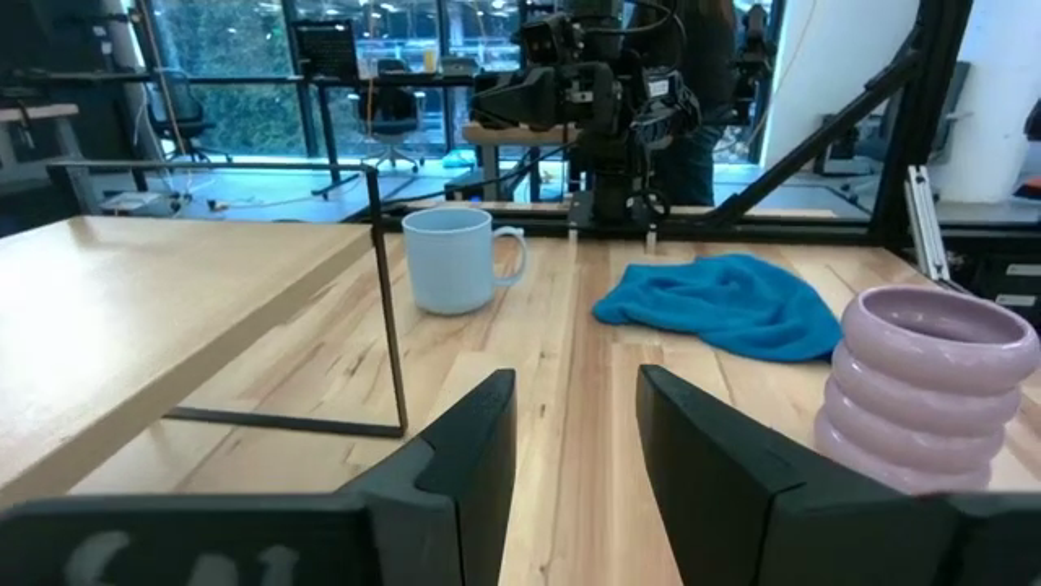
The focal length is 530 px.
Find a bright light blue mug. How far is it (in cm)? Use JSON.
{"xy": [449, 246], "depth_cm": 48.6}
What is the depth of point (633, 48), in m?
0.633
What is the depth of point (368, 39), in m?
3.861
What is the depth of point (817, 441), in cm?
33.3
